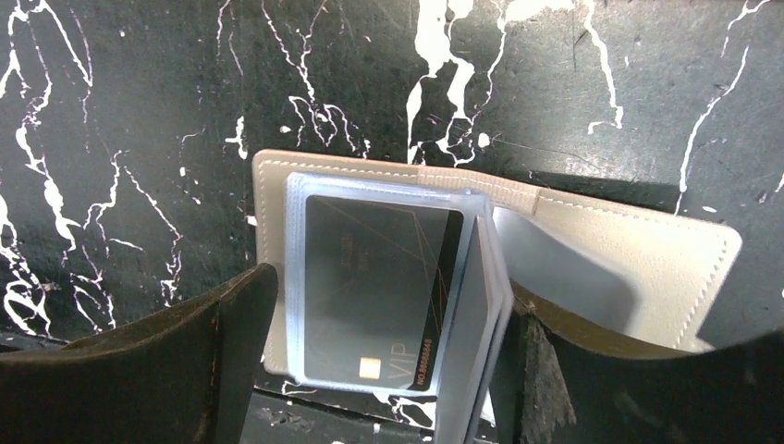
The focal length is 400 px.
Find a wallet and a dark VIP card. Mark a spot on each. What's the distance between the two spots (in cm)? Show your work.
Wallet: pixel (673, 252), depth ≈ 13.9 cm
Dark VIP card: pixel (379, 245), depth ≈ 13.9 cm
Gap across the image ≈ 10.3 cm
Depth gap = 13.9 − 13.9 = 0.0 cm
Distance = √(gap across the image² + depth gap²) = √(10.3² + 0.0²) = 10.3 cm
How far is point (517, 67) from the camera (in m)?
0.127
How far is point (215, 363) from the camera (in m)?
0.098
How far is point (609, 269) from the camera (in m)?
0.143
